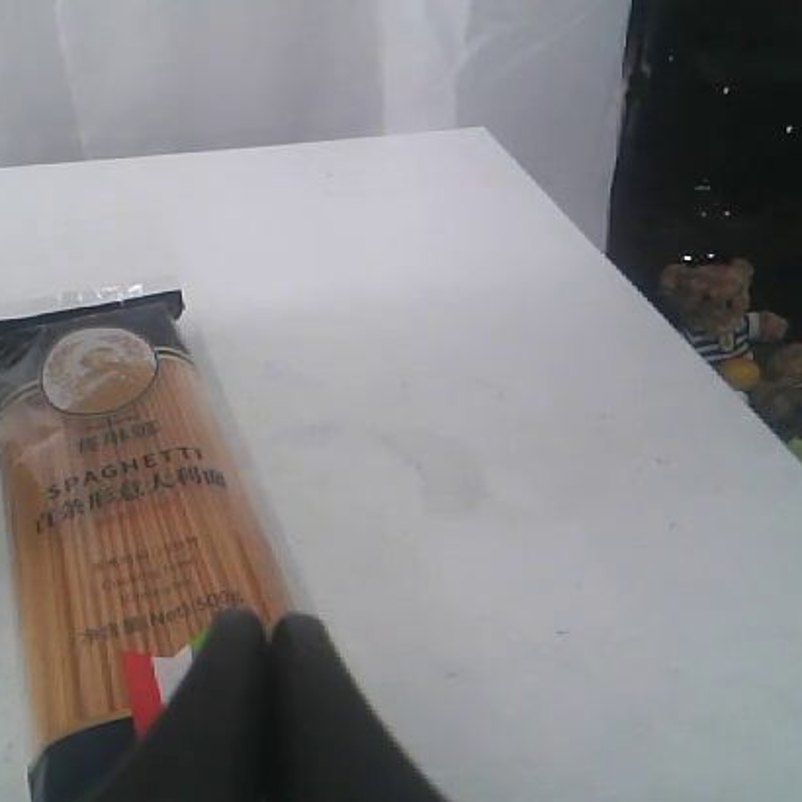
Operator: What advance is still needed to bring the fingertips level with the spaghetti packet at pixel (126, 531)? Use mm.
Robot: Approximately 201mm.
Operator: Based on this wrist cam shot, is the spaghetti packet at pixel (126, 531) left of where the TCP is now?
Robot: Yes.
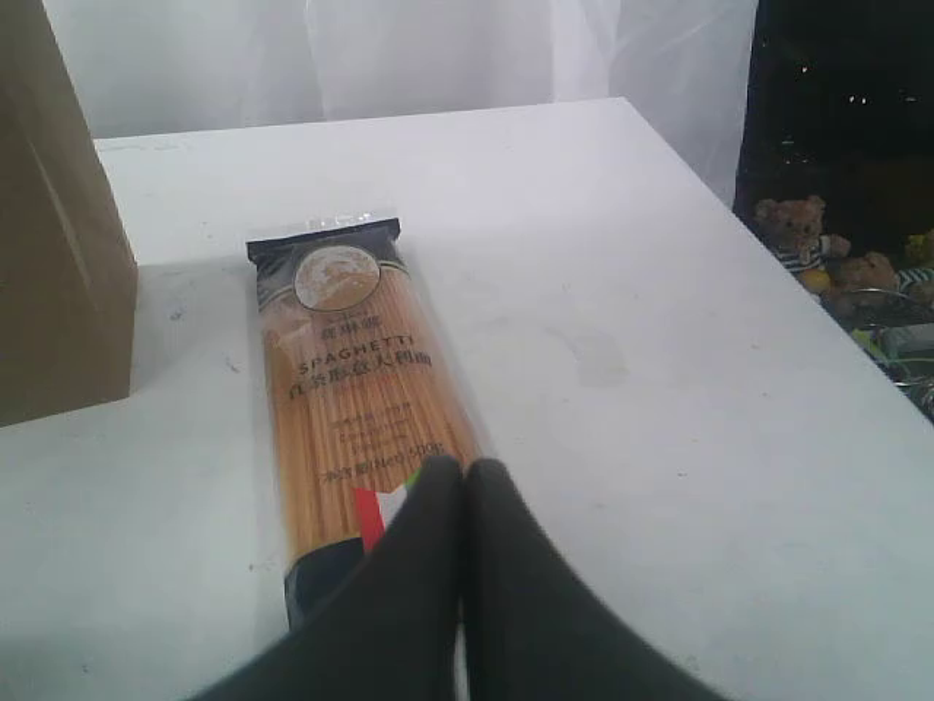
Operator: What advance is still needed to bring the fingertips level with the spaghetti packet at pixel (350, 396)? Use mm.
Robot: Approximately 202mm.
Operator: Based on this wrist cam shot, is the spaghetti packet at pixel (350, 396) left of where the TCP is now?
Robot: Yes.
